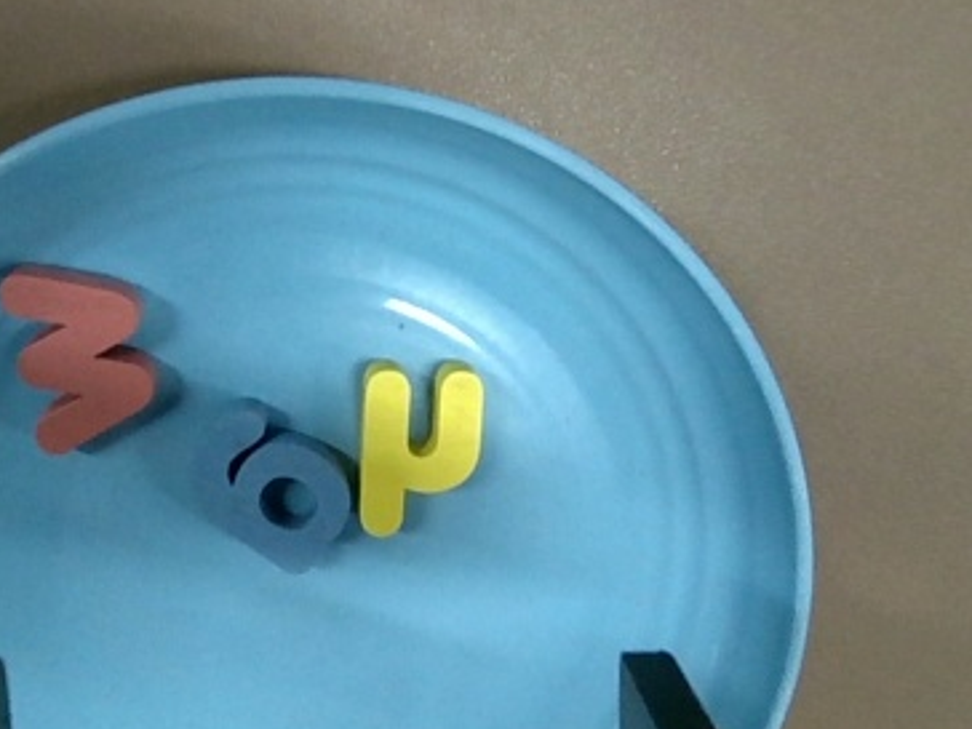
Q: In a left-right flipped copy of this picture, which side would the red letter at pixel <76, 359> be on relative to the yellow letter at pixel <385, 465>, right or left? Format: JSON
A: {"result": "right"}
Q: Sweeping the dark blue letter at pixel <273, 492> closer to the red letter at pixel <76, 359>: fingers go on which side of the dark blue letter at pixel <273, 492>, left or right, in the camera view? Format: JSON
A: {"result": "right"}
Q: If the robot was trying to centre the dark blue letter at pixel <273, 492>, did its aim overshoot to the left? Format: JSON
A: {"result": "no"}
